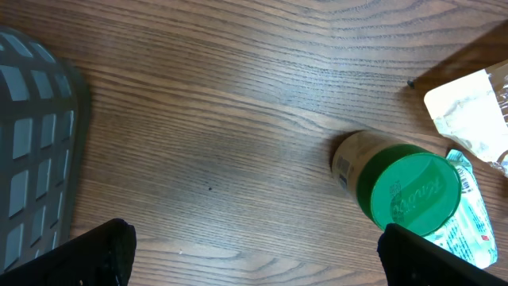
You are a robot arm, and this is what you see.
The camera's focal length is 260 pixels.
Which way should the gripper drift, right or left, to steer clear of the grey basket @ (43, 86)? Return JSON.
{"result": "right"}

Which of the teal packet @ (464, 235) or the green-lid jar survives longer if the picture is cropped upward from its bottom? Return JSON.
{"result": "the green-lid jar"}

